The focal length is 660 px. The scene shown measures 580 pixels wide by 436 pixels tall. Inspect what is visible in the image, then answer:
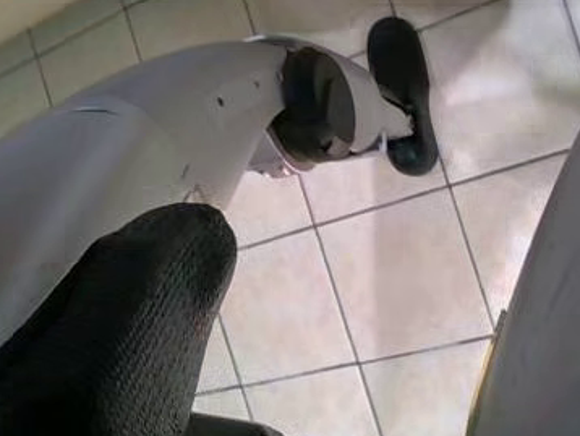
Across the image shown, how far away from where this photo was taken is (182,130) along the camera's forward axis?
0.297 metres

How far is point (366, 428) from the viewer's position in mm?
842

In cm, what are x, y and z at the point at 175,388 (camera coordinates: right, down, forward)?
(-1.4, 2.1, 8.6)

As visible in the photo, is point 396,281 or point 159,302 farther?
point 396,281

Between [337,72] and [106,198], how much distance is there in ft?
0.772

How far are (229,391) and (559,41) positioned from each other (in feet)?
2.062

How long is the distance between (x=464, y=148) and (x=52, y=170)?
0.539 meters

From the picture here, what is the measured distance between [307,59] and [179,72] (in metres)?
0.113

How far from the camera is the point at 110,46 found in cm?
90.3

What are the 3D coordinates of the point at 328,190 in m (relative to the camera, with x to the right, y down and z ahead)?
(0.047, -0.033, 0.796)

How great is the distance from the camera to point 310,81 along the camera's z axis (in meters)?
0.407

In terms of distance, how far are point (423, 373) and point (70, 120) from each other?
2.017 feet

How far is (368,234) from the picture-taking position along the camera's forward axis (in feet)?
2.586

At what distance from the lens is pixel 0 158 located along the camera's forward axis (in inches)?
10.02

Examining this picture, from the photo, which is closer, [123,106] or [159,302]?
[159,302]

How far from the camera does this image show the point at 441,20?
679 mm

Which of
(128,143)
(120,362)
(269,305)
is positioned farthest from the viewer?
(269,305)

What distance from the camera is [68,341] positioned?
70 mm

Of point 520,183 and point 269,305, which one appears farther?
point 269,305

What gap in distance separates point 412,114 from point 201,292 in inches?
24.52

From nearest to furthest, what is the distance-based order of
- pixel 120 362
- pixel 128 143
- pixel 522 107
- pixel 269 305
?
pixel 120 362, pixel 128 143, pixel 522 107, pixel 269 305

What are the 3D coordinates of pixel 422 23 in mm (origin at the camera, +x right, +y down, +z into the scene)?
(142, -210, 689)

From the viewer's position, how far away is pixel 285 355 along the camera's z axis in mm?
885
